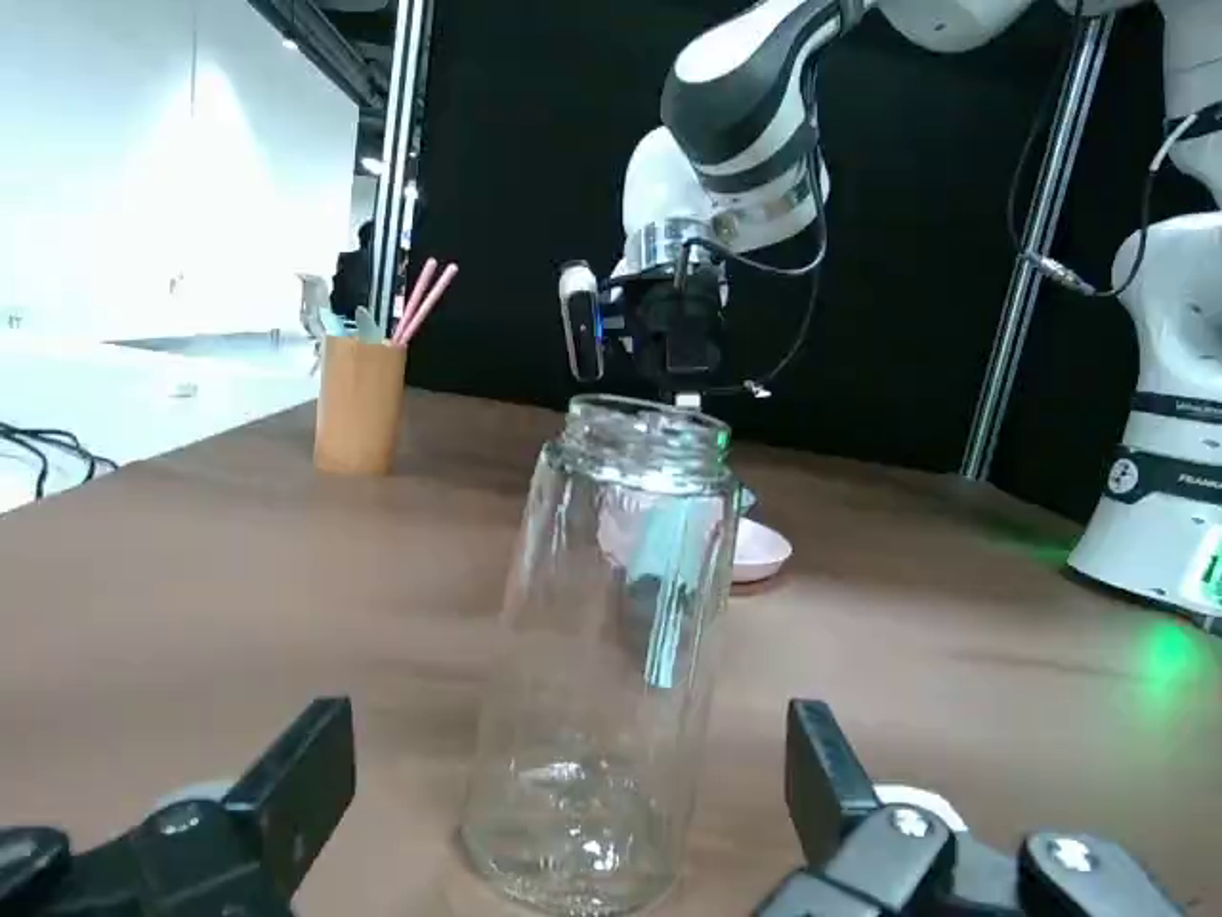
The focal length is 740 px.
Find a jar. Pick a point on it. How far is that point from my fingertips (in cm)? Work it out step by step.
Where the fingertips would meet: pixel (575, 709), depth ≈ 15.6 cm
Jar: pixel (611, 746), depth ≈ 25.5 cm
Forward = object depth - fingertip depth = 25.5 - 15.6 = 9.9 cm
Right of the fingertips ≈ 0.7 cm
Down from the fingertips ≈ 4.5 cm
Straight-line distance = sqrt(forward^2 + right^2 + down^2) = sqrt(9.9^2 + 0.7^2 + 4.5^2) = 10.9 cm
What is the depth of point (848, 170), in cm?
130.9
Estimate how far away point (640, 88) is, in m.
1.27
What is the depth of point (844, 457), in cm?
143.3
